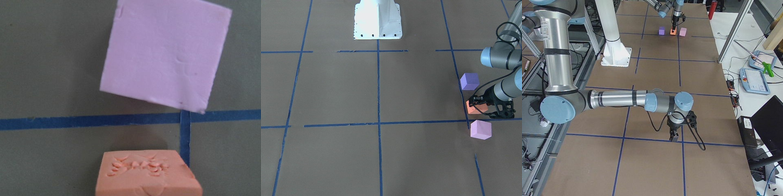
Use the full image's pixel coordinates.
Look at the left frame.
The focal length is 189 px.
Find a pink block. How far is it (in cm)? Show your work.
Location: (165, 55)
Opposite edges: (110, 36), (219, 61)
Size in the image = √((219 − 110)² + (61 − 36)²) = 112 px
True size ≈ 6.1 cm
Distance = focal length × true size ÷ size in the image = 189 × 6.1 ÷ 112 = 10.3 cm
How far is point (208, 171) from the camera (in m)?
0.179
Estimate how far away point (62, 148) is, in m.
0.164
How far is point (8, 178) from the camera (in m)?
0.163
